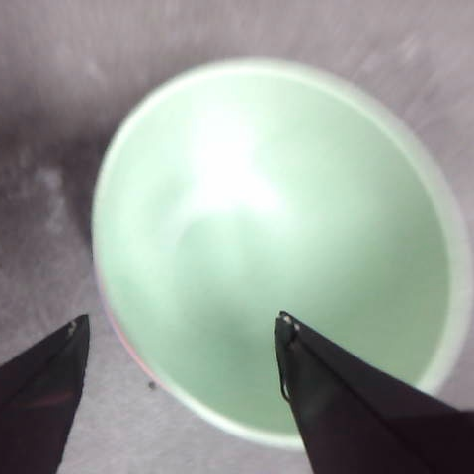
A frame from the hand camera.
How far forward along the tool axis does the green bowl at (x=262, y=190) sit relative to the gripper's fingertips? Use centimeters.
Along the gripper's pointing direction, the green bowl at (x=262, y=190) lies ahead of the fingertips by 14.8 cm.
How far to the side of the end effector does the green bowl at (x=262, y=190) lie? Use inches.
Lining my fingers up with the green bowl at (x=262, y=190) takes a sideways move of 1.9 in right.
